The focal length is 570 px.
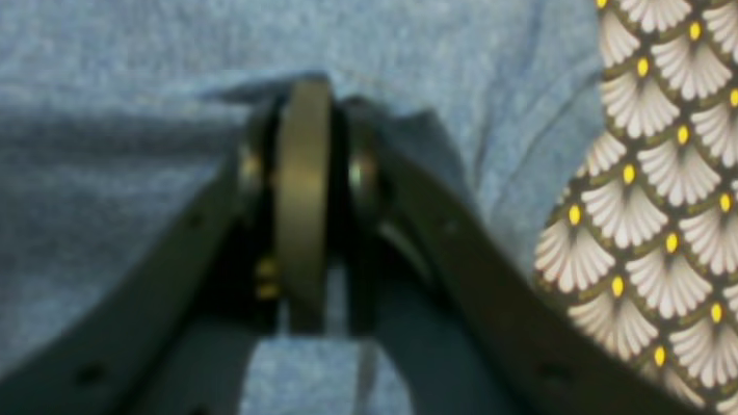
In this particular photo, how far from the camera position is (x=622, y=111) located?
206mm

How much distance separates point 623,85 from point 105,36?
0.174 meters

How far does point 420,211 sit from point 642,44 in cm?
16.6

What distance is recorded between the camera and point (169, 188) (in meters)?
0.150

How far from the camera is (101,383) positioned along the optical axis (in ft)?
0.183

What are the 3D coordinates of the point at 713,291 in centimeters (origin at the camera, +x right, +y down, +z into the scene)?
(12.1, 2.9, 21.2)

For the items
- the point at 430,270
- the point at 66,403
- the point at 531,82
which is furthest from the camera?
the point at 531,82

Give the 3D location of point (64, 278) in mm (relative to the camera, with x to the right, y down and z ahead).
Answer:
(-82, 19, 148)

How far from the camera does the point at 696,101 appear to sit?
21.5 centimetres

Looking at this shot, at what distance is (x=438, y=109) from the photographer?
18.5 cm

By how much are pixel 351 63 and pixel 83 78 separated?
0.081 metres

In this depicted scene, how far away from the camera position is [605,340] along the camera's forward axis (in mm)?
199

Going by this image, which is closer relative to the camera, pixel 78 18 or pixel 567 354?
pixel 567 354

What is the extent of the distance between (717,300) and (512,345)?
7.23 inches

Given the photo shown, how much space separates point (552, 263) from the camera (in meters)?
0.196

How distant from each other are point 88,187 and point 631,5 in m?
0.194

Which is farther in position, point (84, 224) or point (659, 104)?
point (659, 104)

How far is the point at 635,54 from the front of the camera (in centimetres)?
21.0

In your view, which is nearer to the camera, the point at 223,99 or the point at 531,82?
the point at 223,99

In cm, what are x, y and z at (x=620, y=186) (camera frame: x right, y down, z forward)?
(8.7, -0.8, 20.4)

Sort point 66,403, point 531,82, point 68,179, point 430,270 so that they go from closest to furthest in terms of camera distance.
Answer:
1. point 66,403
2. point 430,270
3. point 68,179
4. point 531,82

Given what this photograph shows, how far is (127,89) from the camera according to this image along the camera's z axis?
0.157m

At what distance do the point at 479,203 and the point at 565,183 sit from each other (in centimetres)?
3.3
